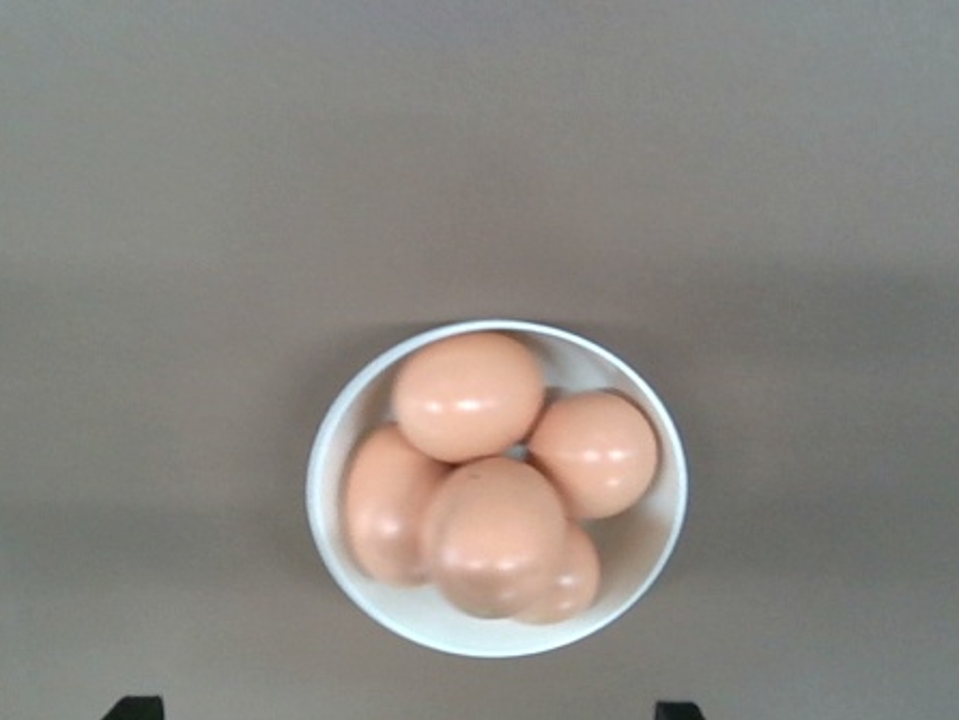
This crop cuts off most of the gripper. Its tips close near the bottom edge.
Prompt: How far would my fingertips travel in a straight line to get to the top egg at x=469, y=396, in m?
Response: 0.105

